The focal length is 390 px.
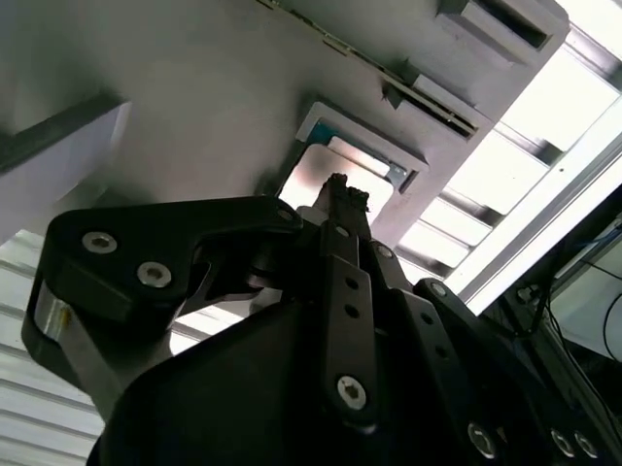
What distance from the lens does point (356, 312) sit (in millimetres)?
85

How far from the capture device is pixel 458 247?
0.211m

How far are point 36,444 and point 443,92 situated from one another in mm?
406

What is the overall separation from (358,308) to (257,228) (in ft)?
0.117

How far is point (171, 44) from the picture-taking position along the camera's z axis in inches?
5.97

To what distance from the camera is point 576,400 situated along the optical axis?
0.913 m

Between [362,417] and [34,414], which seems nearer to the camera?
[362,417]

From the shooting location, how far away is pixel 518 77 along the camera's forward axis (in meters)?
0.156

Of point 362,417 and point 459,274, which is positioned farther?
point 459,274

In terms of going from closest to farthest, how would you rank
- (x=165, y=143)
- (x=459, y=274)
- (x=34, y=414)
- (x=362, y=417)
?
1. (x=362, y=417)
2. (x=165, y=143)
3. (x=459, y=274)
4. (x=34, y=414)

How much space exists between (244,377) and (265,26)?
0.435 ft

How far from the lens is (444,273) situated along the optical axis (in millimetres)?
222

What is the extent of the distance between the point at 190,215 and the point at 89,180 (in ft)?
0.387

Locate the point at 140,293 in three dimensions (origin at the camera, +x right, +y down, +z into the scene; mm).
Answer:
(-31, 11, 70)

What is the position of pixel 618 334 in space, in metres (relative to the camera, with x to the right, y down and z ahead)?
(1.004, 0.335, 1.237)

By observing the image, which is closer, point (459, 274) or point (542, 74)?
point (542, 74)

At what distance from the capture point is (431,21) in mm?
146

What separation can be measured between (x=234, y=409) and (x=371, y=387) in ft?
0.076

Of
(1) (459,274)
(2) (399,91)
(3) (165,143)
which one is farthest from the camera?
(1) (459,274)

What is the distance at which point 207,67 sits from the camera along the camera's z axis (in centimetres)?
15.6

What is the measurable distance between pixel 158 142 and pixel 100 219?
0.337 feet

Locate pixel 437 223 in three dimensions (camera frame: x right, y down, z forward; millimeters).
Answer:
(68, -4, 203)

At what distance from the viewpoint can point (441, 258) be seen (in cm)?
21.6
